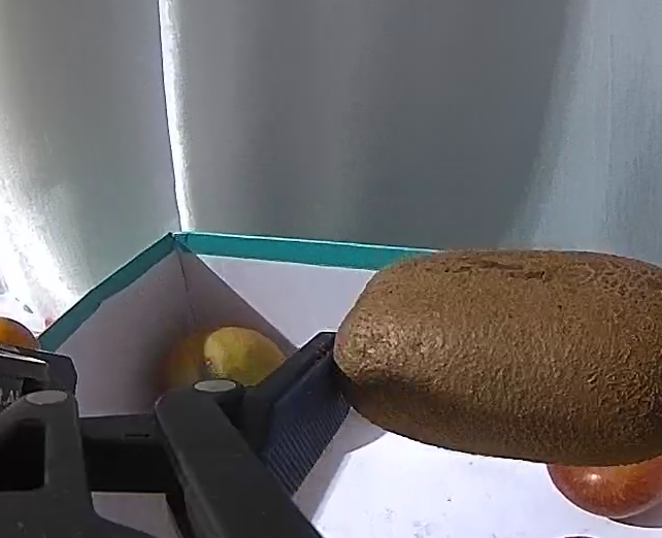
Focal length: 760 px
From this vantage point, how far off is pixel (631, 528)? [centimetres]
31.4 centimetres
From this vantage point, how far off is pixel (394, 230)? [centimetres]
43.5 centimetres
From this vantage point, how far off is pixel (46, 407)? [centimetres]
9.3 centimetres
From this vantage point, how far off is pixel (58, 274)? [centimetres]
48.1 centimetres
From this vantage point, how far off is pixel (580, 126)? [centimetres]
38.2 centimetres
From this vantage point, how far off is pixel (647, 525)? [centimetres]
31.2 centimetres
